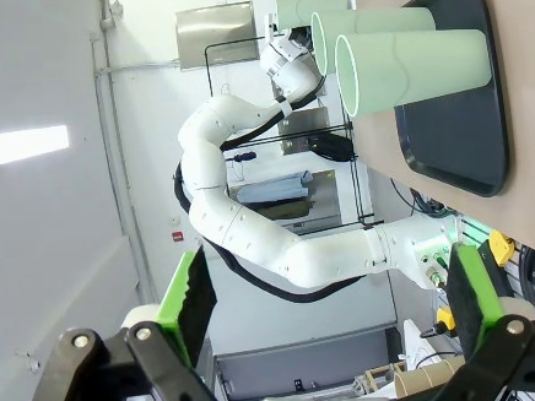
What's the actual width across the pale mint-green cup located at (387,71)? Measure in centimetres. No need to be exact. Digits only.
7
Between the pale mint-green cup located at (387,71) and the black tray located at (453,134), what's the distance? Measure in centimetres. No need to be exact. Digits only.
21
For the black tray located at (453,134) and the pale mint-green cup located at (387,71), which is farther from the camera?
black tray
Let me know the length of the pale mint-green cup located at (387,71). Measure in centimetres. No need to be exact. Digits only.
17
